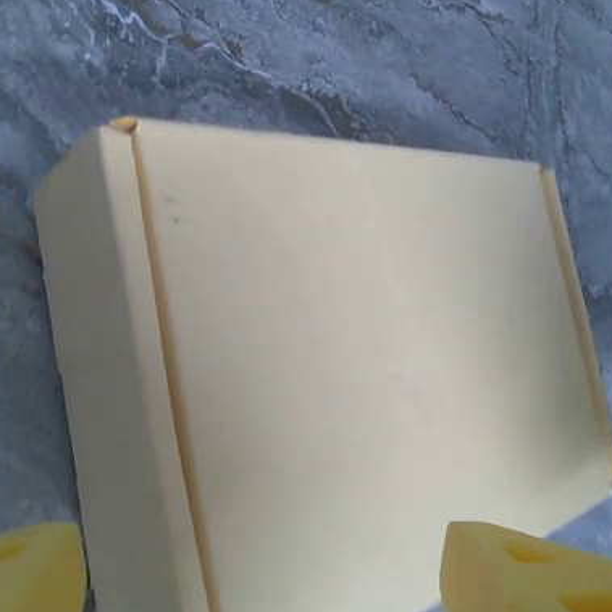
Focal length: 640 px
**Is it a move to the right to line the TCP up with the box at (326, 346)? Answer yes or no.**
Yes

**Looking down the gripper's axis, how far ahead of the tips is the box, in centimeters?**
4.3 centimeters

